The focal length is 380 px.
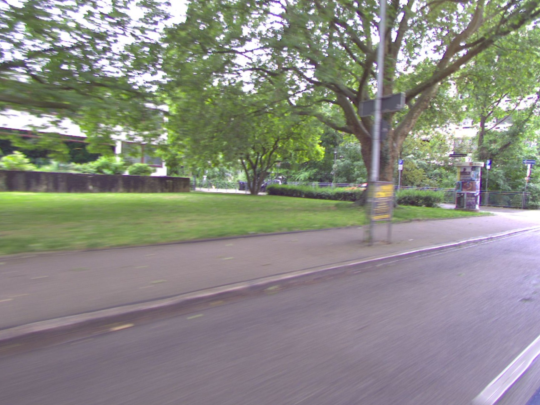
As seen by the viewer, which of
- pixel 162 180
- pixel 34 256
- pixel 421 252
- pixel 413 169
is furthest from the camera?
pixel 413 169

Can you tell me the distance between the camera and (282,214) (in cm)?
1385

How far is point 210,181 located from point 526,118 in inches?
1471

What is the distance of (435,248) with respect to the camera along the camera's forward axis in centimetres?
997

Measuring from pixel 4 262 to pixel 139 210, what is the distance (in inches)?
314

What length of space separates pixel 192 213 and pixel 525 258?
9292mm

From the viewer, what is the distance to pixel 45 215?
35.7 feet

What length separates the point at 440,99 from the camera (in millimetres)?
25863

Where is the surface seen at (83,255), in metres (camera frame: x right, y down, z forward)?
(-3.24, 0.89, 6.51)

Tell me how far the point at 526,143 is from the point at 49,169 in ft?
124

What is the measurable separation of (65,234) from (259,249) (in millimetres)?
3975

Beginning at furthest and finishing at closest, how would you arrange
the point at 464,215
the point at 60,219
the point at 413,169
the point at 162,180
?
the point at 413,169, the point at 162,180, the point at 464,215, the point at 60,219

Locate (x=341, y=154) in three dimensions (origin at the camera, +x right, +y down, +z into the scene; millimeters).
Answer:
(8170, -5300, 44333)

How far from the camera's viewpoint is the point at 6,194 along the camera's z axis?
731 inches

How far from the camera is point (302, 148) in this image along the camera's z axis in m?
33.4

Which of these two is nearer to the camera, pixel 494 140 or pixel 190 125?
pixel 190 125

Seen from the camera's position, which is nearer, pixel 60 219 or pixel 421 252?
pixel 421 252

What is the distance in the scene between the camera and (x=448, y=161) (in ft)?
134

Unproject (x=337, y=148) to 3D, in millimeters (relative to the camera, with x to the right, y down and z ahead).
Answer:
(6949, -5439, 40099)

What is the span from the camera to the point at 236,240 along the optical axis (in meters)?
8.91

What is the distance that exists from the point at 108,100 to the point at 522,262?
418 inches

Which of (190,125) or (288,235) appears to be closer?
(288,235)

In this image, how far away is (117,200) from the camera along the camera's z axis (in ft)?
57.5
